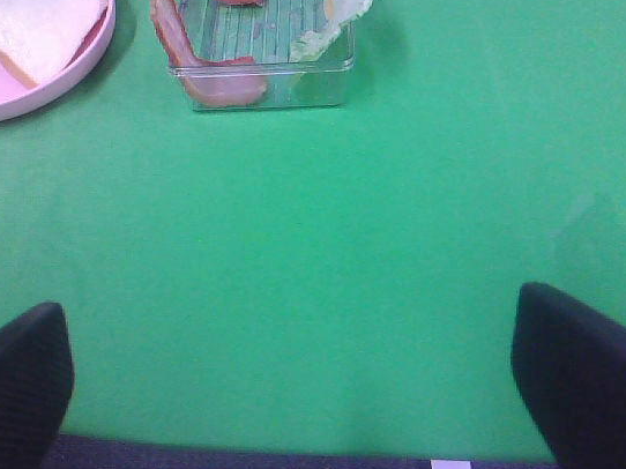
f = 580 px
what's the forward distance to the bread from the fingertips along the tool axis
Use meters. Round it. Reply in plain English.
0.39 meters forward.

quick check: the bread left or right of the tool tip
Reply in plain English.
I'd say left.

